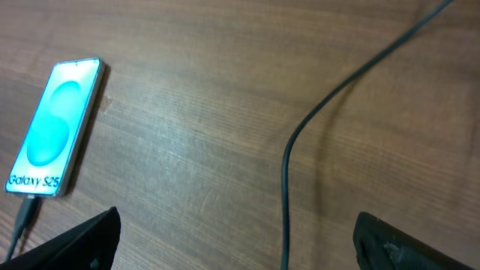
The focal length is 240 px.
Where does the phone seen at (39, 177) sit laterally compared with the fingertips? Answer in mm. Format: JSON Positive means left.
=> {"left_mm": 181}
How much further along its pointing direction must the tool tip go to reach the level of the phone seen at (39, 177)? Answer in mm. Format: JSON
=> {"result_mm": 110}
